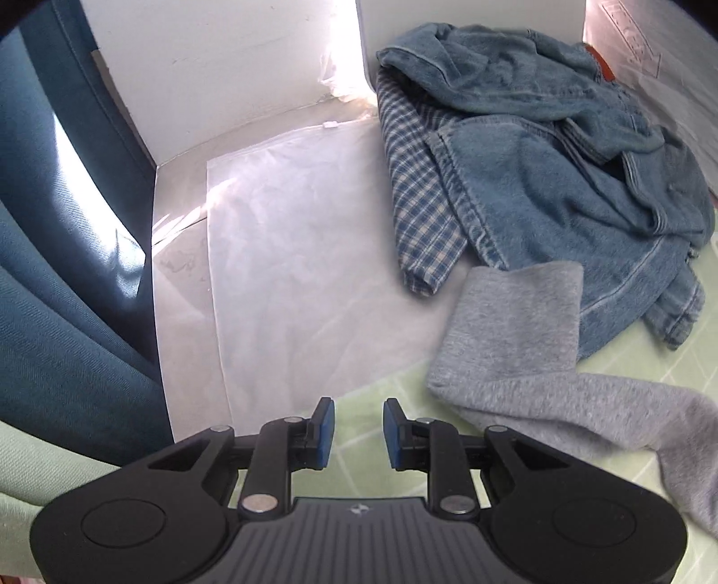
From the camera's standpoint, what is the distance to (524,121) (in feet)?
0.769

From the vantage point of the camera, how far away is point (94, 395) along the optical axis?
0.154 metres

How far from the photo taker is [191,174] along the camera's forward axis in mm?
308

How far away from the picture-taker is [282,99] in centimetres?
33.6

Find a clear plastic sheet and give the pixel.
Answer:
[292,252]

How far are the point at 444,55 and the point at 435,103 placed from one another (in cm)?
5.0

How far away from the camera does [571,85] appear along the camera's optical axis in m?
0.247

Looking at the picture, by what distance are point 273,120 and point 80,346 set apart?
33.2 cm

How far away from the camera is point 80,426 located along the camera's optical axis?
5.53 inches

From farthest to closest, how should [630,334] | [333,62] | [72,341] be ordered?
[333,62]
[630,334]
[72,341]

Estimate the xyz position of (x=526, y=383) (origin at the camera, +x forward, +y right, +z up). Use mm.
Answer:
(158, 88, -29)

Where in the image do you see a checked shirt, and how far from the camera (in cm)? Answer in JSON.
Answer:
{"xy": [422, 202], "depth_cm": 21.4}

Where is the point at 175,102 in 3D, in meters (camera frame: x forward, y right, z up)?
(0.278, -0.210, 0.259)

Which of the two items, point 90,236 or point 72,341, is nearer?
point 72,341

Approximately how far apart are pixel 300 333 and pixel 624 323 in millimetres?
215

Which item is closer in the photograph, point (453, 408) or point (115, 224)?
point (453, 408)

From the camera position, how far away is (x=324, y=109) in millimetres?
340

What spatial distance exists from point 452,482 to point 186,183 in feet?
1.198

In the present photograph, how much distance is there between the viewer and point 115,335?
0.749 ft
